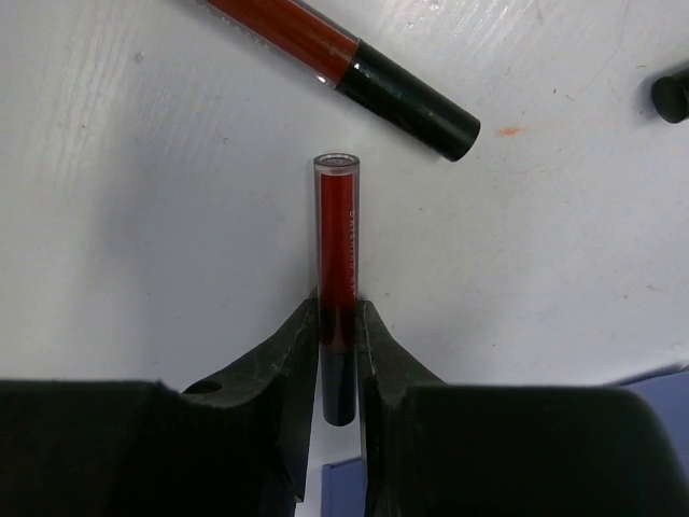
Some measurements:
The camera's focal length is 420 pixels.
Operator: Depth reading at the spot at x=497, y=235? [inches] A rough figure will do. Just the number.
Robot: 6
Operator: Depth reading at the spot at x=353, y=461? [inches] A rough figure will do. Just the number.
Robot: 8
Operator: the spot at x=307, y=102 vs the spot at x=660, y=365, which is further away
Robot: spot at x=660, y=365
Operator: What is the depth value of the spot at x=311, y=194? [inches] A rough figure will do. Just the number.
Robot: 5
